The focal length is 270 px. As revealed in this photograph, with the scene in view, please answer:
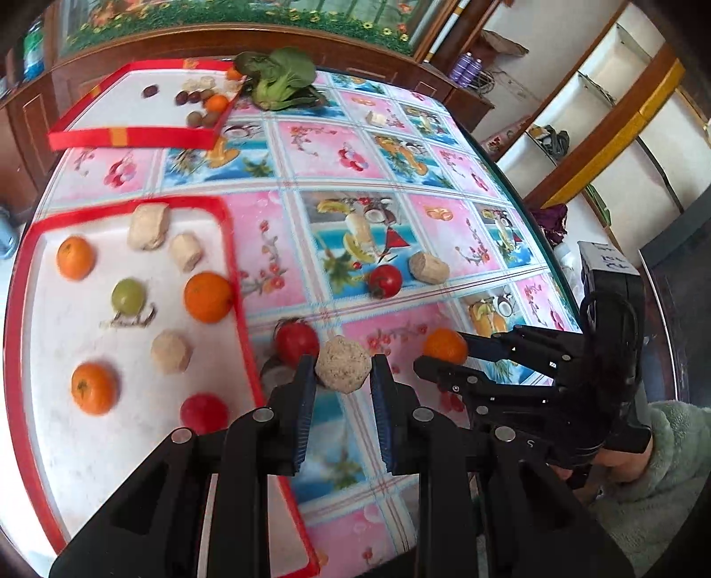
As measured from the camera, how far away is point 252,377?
0.162m

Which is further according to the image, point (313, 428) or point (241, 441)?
point (313, 428)

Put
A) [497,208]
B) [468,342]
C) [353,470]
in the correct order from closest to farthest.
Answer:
[353,470], [468,342], [497,208]

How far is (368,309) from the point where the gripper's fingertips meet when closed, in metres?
0.116

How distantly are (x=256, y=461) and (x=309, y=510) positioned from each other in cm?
14.3

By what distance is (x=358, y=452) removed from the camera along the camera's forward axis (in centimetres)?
18.2

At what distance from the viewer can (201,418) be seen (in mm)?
134

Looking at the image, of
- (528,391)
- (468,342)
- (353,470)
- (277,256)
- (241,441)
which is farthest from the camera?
(277,256)

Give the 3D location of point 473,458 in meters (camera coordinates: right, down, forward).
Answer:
(0.038, 0.049, 0.062)

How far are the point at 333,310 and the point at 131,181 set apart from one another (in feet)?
0.837

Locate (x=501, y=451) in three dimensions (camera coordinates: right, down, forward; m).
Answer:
(0.045, 0.045, 0.058)

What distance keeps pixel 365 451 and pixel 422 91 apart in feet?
5.515

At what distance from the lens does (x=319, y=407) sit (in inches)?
7.49

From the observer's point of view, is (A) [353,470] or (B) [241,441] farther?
(A) [353,470]

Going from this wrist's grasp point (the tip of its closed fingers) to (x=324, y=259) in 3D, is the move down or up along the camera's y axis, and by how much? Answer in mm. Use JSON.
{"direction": "up", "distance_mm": 64}

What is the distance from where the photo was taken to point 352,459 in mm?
178

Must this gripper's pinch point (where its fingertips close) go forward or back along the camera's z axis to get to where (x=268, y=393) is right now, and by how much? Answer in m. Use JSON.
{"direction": "forward", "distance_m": 0.052}

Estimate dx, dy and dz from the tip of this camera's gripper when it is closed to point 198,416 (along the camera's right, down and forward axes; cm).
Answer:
(-8.4, 3.9, 0.3)

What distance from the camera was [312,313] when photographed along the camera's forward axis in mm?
223

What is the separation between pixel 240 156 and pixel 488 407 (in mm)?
330

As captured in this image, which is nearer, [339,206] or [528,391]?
[528,391]

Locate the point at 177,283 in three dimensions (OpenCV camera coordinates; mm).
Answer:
(-128, -6, 186)

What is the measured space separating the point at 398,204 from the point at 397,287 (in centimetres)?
13.7

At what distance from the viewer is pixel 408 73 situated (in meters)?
1.115

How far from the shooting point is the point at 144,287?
172mm

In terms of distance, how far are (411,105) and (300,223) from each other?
48.6 centimetres

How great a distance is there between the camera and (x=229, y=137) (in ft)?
0.927
